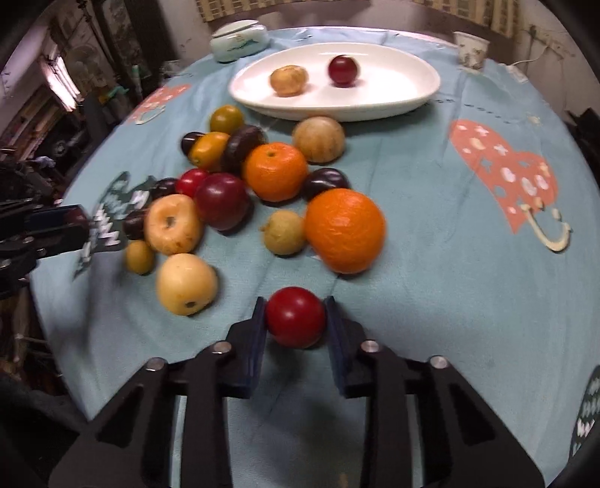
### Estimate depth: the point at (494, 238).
12.3 centimeters

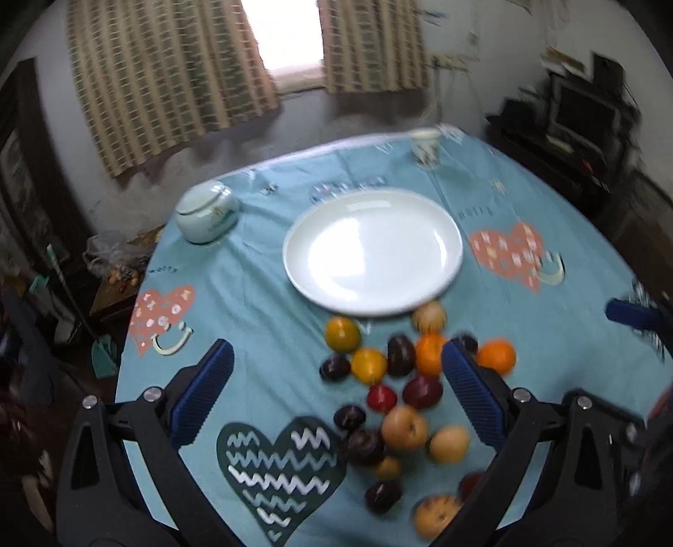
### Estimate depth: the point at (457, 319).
28.9 centimeters

